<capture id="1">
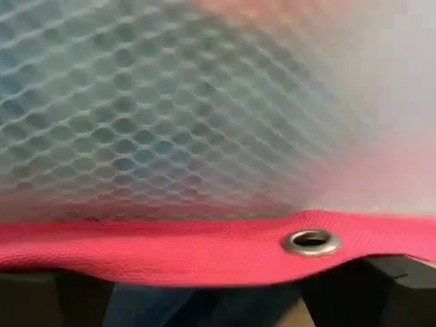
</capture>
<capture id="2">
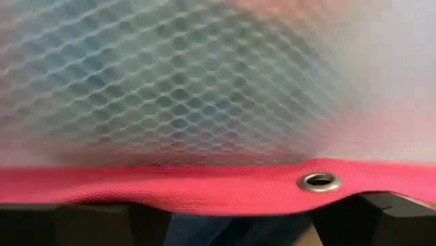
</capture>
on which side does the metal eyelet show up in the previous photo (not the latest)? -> Right.
